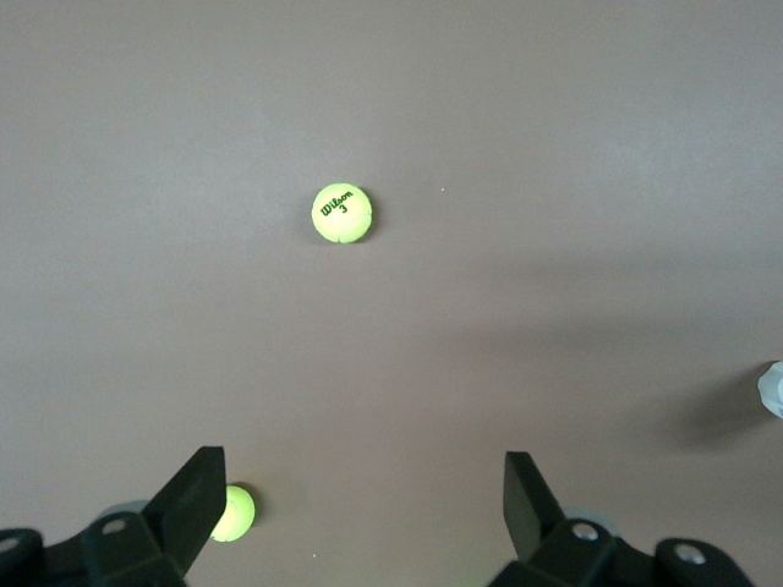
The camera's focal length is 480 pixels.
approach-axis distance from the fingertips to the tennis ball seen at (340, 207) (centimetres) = 37.3
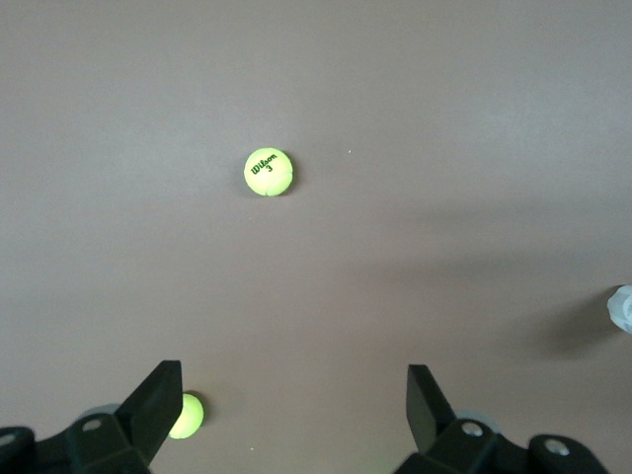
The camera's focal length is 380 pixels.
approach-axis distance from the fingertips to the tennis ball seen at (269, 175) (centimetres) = 37.4
